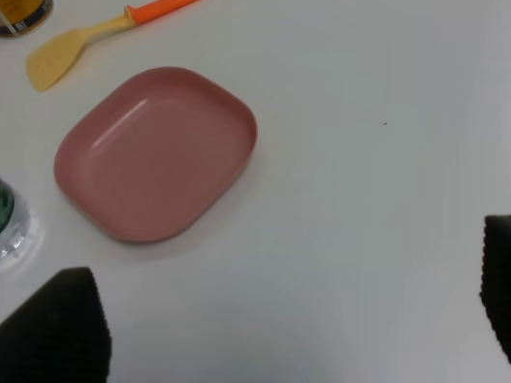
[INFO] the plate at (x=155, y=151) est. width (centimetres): 14.7
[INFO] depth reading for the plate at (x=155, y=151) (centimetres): 46.9
